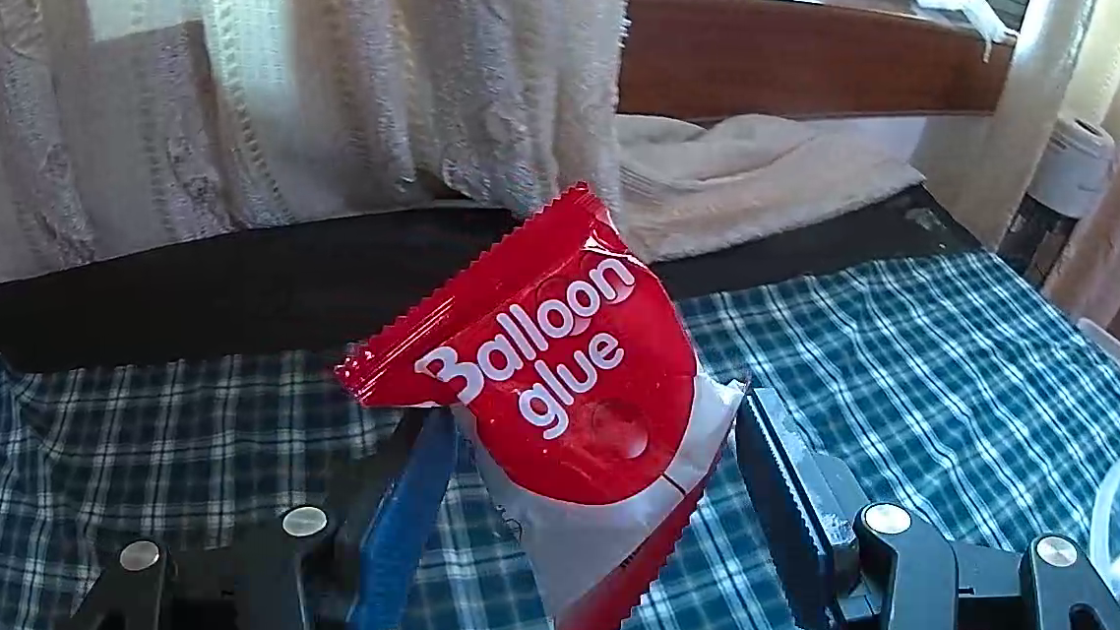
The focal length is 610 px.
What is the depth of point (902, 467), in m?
0.295
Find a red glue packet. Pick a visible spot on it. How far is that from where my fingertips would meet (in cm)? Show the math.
Where the fingertips would meet: at (598, 400), depth: about 13.1 cm
Red glue packet: at (555, 348), depth: about 10.9 cm
Ahead = object depth - fingertip depth = 10.9 - 13.1 = -2.2 cm
Right of the fingertips: about -0.8 cm
Down from the fingertips: about -1.6 cm
Distance = sqrt(ahead^2 + right^2 + down^2) = sqrt((-2.2)^2 + (-0.8)^2 + (-1.6)^2) = 2.8 cm
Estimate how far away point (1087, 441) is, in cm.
30.8
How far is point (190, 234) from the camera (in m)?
0.361
